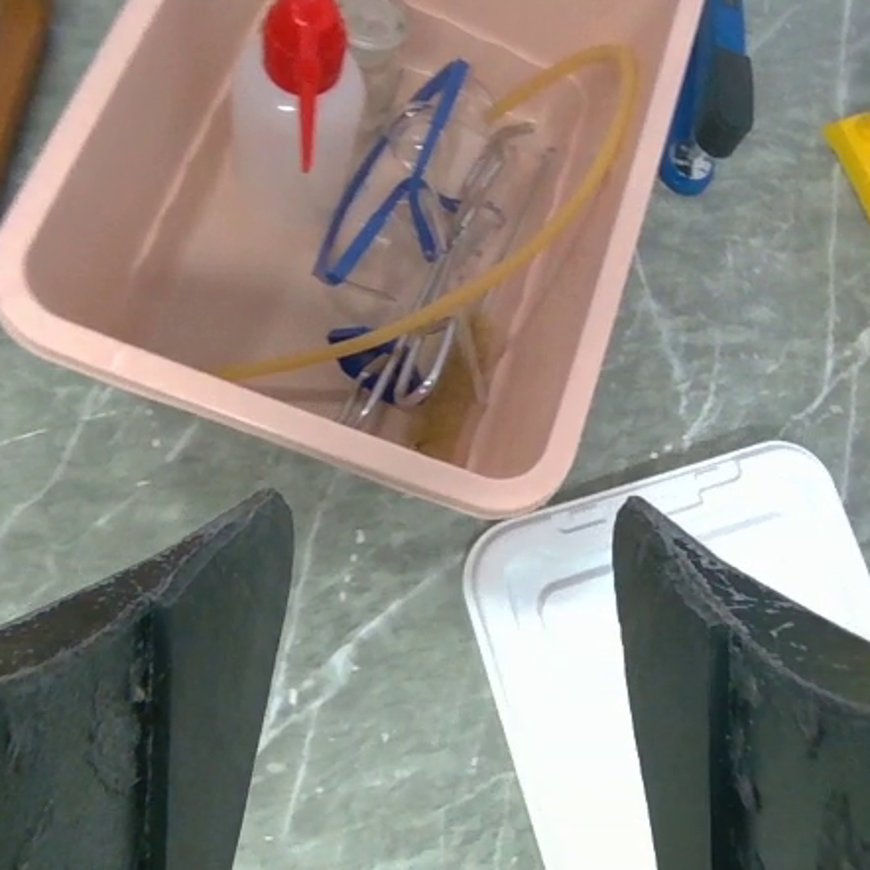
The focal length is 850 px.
Along the gripper's pointing direction, the small jar near (374, 14) lies ahead of the fingertips by 32.1 cm.
In the pointing direction, the distance still to close between the jaws and the white red-capped squeeze bottle near (280, 105) is 24.2 cm.
Measured sideways from the fingers, the position of the pink tub near (48, 304) is 15.0 cm to the left.
The forward offset of the pink tub near (48, 304) from the gripper's fingertips along the gripper's axis is 13.5 cm.
I need to move sideways to line up with the small jar near (374, 14), and the move is 5.0 cm to the left.
